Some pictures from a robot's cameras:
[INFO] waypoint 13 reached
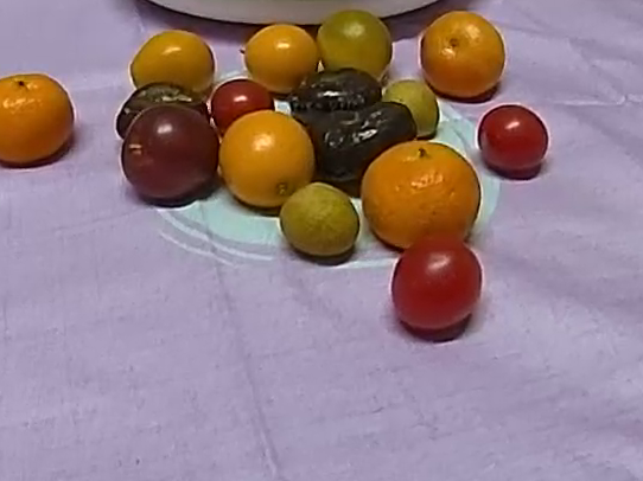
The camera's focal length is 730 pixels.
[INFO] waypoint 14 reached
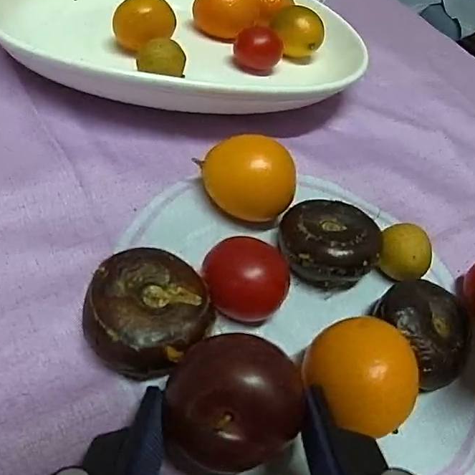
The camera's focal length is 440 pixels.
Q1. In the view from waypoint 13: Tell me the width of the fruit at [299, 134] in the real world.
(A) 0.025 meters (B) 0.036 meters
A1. B

